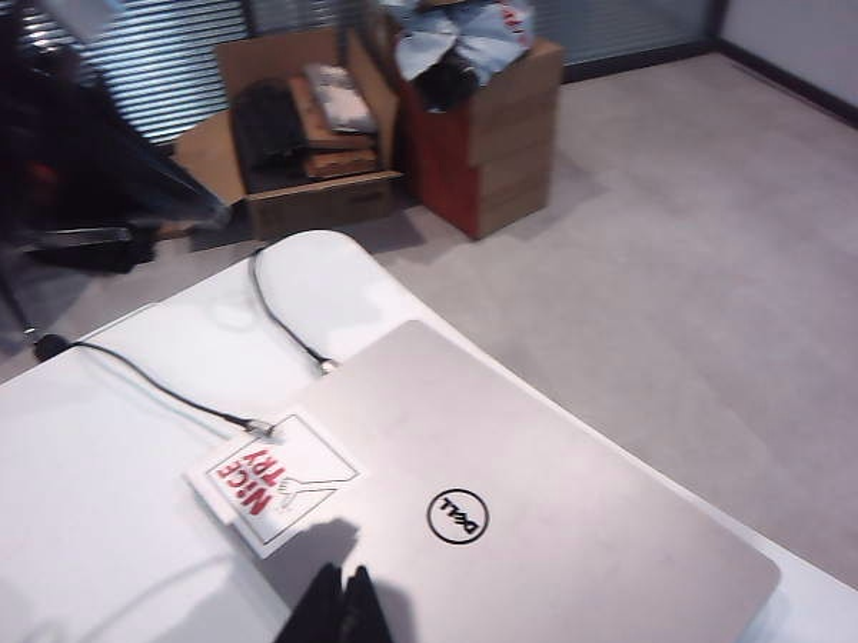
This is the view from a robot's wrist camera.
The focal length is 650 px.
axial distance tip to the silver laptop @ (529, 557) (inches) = 8
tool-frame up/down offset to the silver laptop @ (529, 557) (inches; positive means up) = -10
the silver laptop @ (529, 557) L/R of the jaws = right
